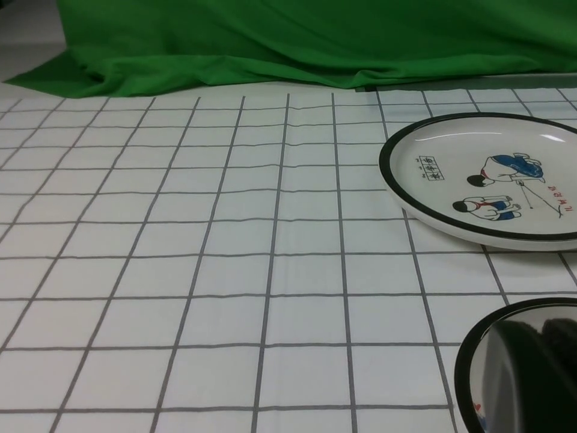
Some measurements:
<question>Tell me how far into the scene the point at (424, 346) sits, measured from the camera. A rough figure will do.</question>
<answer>287 mm</answer>
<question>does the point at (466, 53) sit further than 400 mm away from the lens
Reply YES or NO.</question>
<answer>YES</answer>
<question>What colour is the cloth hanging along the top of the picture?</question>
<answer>The cloth is green.</answer>
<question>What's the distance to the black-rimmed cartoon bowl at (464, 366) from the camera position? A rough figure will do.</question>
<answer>215 mm</answer>
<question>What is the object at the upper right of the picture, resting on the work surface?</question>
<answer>A plate or shallow bowl</answer>
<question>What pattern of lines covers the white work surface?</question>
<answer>A grid of squares</answer>
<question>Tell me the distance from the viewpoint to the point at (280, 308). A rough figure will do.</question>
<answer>316 mm</answer>
